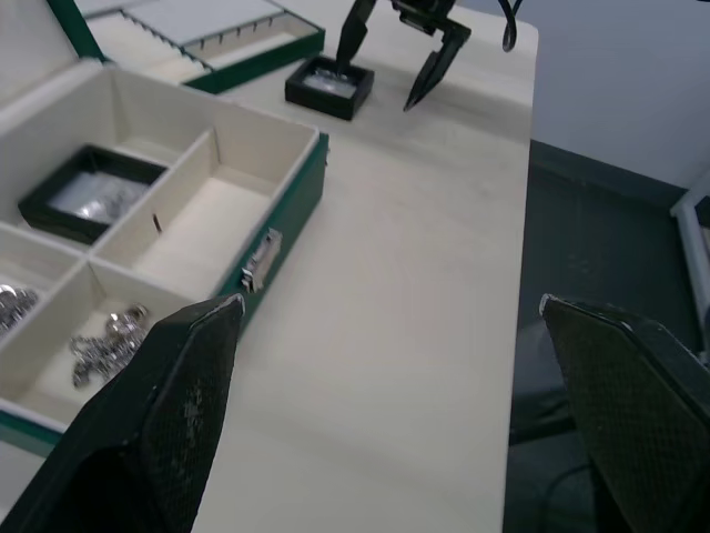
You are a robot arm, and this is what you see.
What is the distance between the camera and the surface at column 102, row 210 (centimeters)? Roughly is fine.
about 28 centimeters
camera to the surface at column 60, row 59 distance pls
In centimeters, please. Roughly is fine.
about 29 centimeters
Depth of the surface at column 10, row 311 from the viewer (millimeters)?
about 235 millimeters
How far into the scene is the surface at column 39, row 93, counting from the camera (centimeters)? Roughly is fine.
about 27 centimeters
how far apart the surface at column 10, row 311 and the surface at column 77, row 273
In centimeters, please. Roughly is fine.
about 5 centimeters
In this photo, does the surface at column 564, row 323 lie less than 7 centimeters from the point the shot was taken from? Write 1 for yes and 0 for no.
0
